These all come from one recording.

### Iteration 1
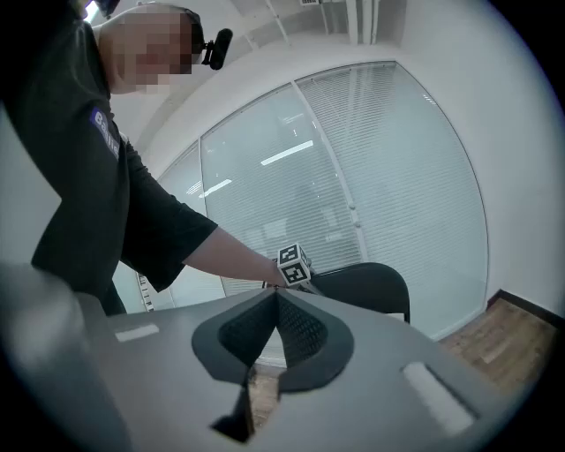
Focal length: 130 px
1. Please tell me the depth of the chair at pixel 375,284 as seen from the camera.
33.4 cm.
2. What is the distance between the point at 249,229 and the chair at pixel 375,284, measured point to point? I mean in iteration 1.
82.9 cm.
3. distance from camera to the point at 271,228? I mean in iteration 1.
90.5 cm.

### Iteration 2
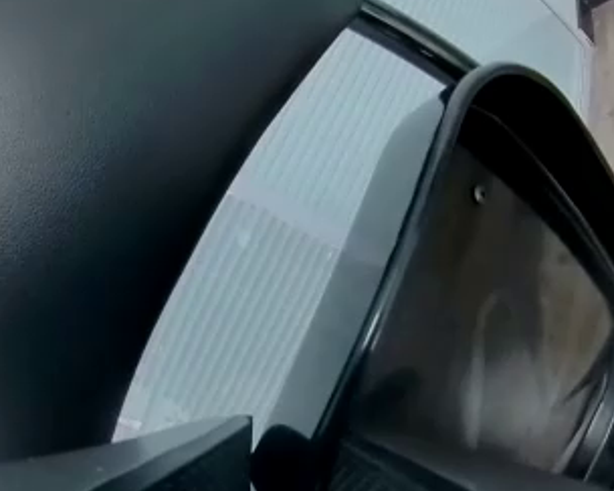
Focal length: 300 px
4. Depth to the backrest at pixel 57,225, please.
11.3 cm.
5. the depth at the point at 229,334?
53.5 cm.
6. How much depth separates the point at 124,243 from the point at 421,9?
52.7 cm.
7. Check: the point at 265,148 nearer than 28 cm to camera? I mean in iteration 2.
Nope.
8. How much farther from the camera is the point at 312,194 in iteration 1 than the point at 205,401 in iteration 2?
30.5 cm.
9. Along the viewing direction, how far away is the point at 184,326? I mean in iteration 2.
51.7 cm.
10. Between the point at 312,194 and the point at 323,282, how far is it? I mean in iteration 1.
57.7 cm.
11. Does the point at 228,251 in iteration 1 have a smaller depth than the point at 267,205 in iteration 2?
Yep.
